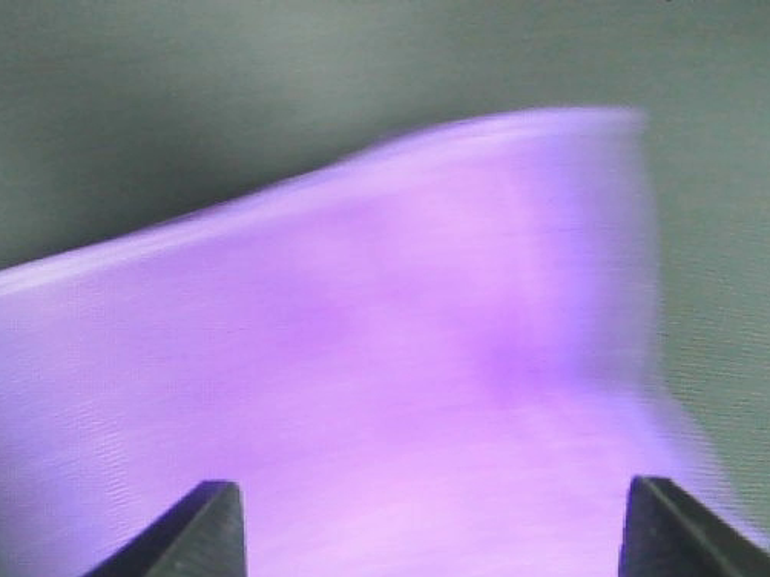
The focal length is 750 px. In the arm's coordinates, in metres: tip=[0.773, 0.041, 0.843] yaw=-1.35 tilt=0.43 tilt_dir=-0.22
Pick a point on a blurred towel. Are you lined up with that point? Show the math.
Blurred towel: pixel (344, 382)
Going straight down, the gripper lands at: (355, 448)
Offset right in the image ≈ -0.004 m
Offset up in the image ≈ 0.020 m
Image right, in the arm's axes = (cos(yaw), sin(yaw)) = (cos(-1.35), sin(-1.35)) = (0.219, -0.976)
Image up, in the arm's axes = (-sin(yaw), cos(yaw)) = (0.976, 0.219)
Move = offset right × image right + offset up × image up = -0.004 × (0.219, -0.976) + 0.020 × (0.976, 0.219) = (0.019, 0.008) m
New position = tip + move = (0.773, 0.041) + (0.019, 0.008) = (0.792, 0.049) m
Length of the move = √(0.019² + 0.008²) = 0.021 m
Lined up (within 0.02 m)? 0.021 ≥ 0.02, so no
